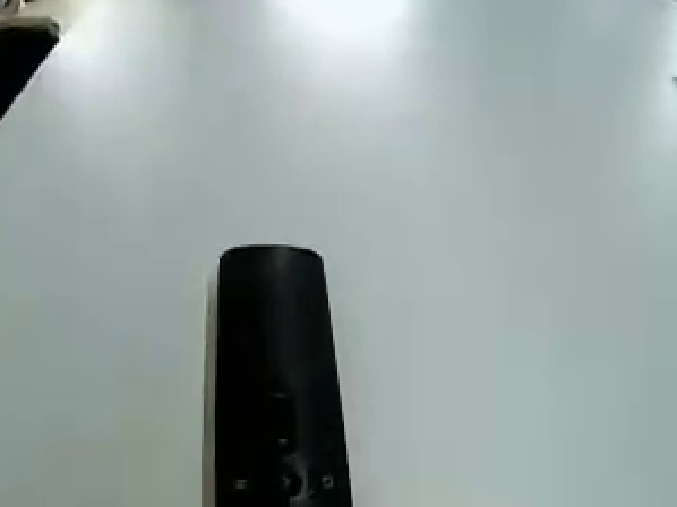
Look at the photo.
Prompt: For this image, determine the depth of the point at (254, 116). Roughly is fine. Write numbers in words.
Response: Twenty-five centimetres

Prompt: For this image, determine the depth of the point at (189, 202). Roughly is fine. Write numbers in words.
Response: Twenty-one centimetres

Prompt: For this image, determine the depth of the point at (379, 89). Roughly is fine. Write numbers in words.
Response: Twenty-eight centimetres

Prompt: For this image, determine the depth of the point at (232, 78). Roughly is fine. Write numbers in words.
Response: Twenty-nine centimetres

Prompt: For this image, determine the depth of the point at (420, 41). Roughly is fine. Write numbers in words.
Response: Thirty-three centimetres

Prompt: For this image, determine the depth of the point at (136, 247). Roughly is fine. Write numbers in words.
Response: Nineteen centimetres

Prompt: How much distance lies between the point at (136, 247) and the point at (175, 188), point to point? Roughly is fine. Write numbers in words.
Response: Four centimetres

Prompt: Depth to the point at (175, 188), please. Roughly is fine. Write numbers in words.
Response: Twenty-one centimetres

